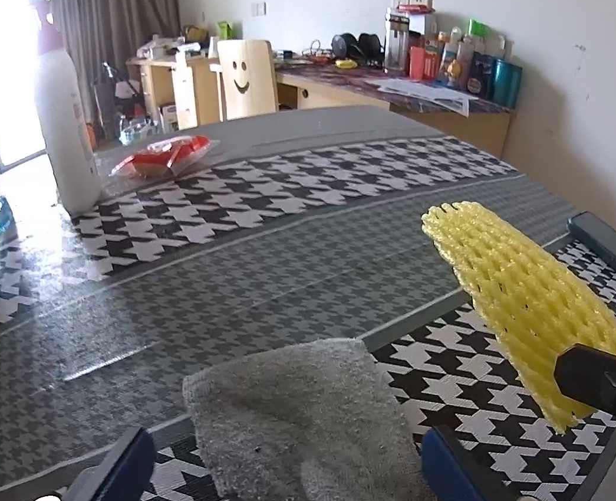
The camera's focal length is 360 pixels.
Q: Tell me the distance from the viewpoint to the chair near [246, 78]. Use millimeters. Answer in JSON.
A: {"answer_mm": 1043}
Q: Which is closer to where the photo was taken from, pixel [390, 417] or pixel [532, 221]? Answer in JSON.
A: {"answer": "pixel [390, 417]"}
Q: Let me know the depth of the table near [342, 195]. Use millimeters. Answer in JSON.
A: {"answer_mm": 290}
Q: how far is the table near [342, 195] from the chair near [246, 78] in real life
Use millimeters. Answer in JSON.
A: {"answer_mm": 929}
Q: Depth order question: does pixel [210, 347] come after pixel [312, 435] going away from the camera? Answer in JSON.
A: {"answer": true}
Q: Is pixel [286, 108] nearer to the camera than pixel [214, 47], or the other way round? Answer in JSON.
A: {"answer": "pixel [286, 108]"}
